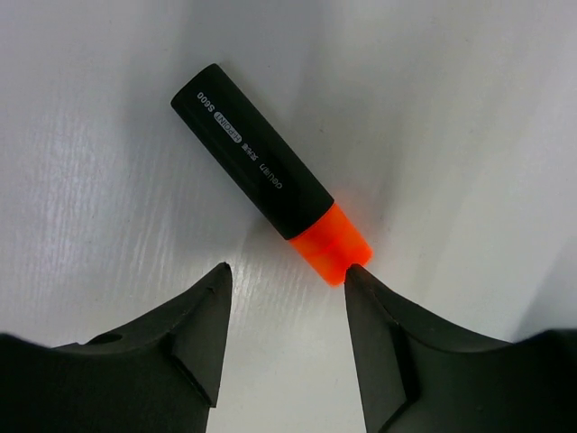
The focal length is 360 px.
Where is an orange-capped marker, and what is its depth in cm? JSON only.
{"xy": [227, 124], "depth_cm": 13.3}
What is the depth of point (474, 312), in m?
0.19
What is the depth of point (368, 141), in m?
0.15
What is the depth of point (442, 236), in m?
0.17
